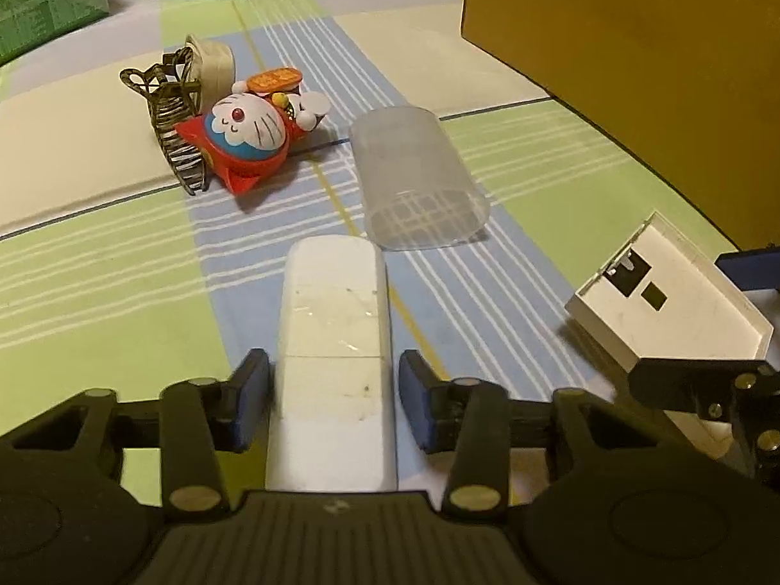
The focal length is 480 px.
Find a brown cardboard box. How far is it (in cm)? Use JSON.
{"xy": [635, 47], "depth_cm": 22.3}
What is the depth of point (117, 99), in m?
0.296
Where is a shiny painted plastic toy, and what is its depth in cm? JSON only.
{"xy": [244, 139], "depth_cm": 21.3}
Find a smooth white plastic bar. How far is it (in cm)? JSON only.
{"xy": [333, 350], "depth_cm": 15.3}
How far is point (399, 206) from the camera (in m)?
0.205
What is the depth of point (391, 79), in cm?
31.1
